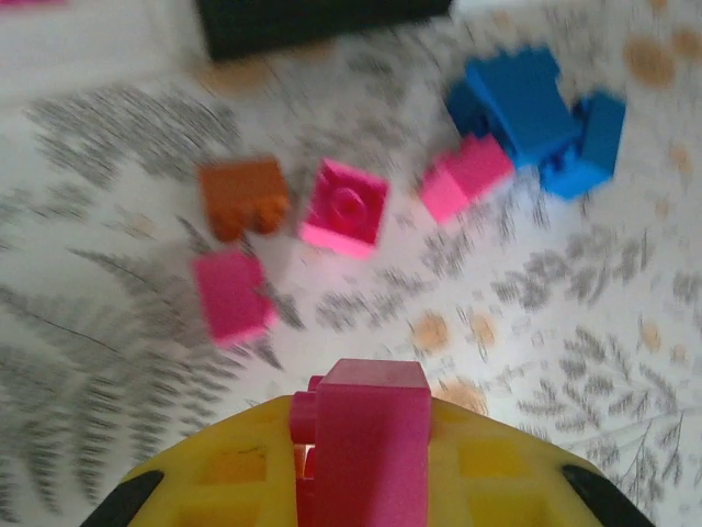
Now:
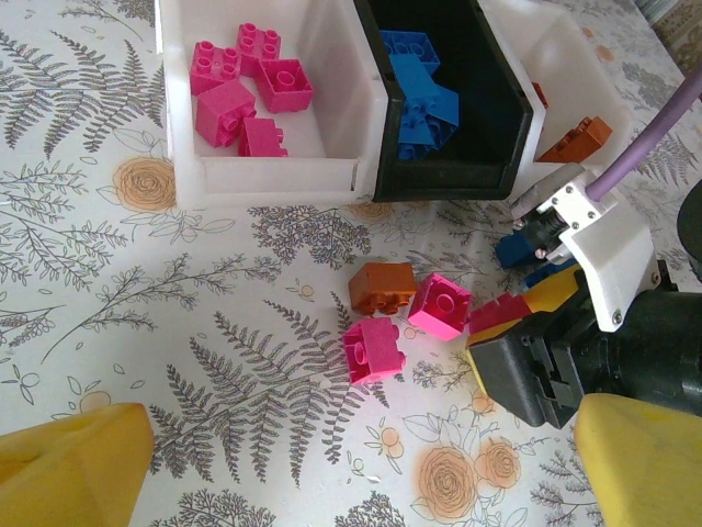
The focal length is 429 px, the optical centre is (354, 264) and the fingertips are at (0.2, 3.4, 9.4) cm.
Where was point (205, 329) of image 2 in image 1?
out of view
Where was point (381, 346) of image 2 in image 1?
[227, 296]
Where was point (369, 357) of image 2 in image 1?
[210, 315]
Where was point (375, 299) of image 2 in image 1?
[222, 220]
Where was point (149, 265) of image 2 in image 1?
out of view
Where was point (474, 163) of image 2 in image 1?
out of view
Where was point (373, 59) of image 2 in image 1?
out of view
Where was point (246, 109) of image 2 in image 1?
out of view
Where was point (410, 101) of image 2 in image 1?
out of view
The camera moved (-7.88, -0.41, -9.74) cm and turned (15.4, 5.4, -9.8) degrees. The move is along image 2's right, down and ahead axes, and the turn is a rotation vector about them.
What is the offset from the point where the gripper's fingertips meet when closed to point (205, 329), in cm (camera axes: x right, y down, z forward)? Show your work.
Match in image 1: out of view, so can't triangulate
Depth ≈ 23.6 cm
Right of the camera = (x - centre x) * depth / focal length = (205 - 354) * 23.6 / 429 = -8.2 cm
Down from the camera = (y - centre y) * depth / focal length = (329 - 264) * 23.6 / 429 = 3.6 cm
From the fingertips = (right, down, depth) - fingertips = (-8.2, 3.6, 23.6) - (0.2, 3.4, 9.4) = (-8.4, 0.2, 14.2) cm
Between the fingers? no
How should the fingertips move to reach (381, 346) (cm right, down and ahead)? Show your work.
Match in image 1: (227, 296)
Lens distortion: small
Corrected for the turn = (227, 296) rotated by (-15.4, -5.4, 9.8) degrees = (159, 392)
Shift in x = 159 - 381 = -222 px
Pixels from centre = 159 - 354 = -195 px
Depth = (focal length * move right - pixels from centre * move ahead) / shift = (429 * (-7.88) - (-195) * (-9.74)) / (-222) = (-3380.52 - 1899.3) / (-222) = -5279.82 / (-222) = 23.8 cm
Right of the camera = (x - centre x) * depth / focal length = (381 - 354) * 23.8 / 429 = 1.5 cm
Down from the camera = (y - centre y) * depth / focal length = (346 - 264) * 23.8 / 429 = 4.5 cm
From the fingertips = (right, down, depth) - fingertips = (1.5, 4.5, 23.8) - (0.2, 3.4, 9.4) = (1.3, 1.1, 14.4) cm
Between the fingers? no
